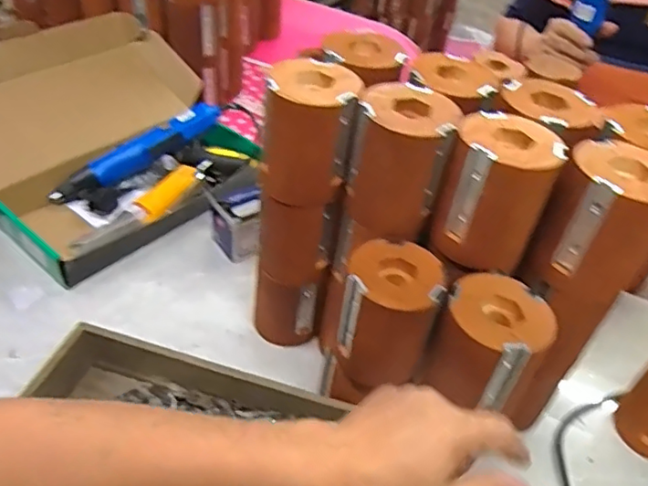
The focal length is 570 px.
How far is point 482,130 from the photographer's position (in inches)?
17.26

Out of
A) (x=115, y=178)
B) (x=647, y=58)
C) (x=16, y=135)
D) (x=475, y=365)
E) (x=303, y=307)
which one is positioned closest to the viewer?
(x=475, y=365)

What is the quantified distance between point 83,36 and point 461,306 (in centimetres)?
74.1

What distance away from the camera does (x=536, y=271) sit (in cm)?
47.7

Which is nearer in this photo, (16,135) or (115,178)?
(115,178)

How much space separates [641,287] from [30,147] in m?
0.946

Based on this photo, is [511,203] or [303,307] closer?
[511,203]

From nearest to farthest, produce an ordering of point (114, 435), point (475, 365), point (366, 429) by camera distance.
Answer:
point (114, 435), point (366, 429), point (475, 365)

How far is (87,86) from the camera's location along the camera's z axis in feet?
3.013

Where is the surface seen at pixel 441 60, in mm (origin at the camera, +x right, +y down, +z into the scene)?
(106, -165, 521)

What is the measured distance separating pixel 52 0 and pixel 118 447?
0.954 meters

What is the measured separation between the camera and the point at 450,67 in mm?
522

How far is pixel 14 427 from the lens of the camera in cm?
29.1

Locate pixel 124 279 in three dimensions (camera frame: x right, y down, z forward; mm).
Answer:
(-243, 45, 700)

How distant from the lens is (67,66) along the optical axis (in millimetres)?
879

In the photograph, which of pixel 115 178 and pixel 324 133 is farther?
pixel 115 178

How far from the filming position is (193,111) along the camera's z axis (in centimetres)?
82.1

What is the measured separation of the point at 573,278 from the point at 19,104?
0.807 meters

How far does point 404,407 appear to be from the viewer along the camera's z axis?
13.98 inches

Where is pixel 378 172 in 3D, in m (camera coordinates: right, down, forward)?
(0.045, -0.058, 0.472)

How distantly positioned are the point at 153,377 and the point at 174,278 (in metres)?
0.179

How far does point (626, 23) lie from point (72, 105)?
99.9 cm

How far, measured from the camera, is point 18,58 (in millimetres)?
825
